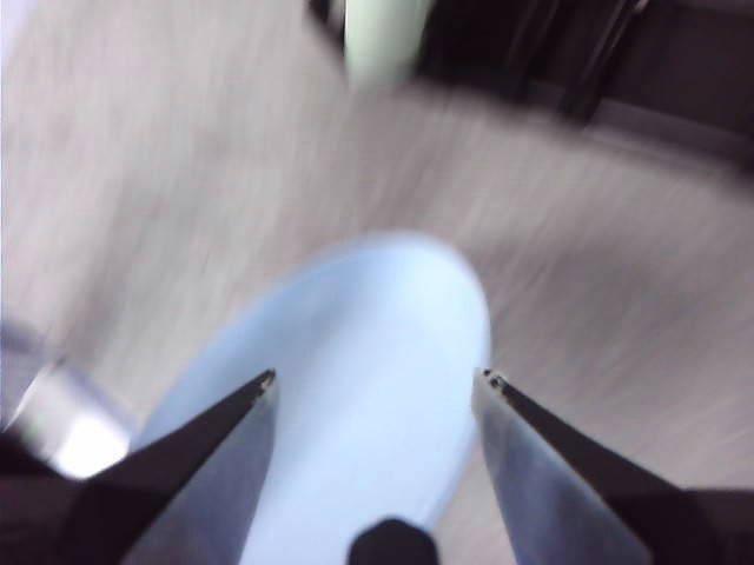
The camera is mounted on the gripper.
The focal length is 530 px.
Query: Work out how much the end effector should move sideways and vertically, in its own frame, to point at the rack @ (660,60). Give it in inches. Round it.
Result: To line the gripper up with the rack @ (660,60) in its own frame, it should move 7 inches to the right and 3 inches up.
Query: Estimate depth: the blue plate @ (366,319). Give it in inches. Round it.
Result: The blue plate @ (366,319) sits about 13 inches away.
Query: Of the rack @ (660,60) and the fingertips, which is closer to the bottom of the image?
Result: The fingertips are nearer the bottom of the image than the rack @ (660,60).
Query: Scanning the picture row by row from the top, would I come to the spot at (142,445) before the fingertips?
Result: No.
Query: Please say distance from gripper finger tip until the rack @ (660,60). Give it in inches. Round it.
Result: Estimated at 13 inches.
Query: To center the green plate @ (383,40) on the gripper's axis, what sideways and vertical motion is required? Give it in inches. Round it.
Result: The offset is 0 inches to the left and 4 inches up.
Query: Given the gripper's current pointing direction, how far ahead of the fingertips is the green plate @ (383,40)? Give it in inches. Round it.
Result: Around 10 inches forward.
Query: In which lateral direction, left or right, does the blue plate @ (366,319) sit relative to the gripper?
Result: Left!
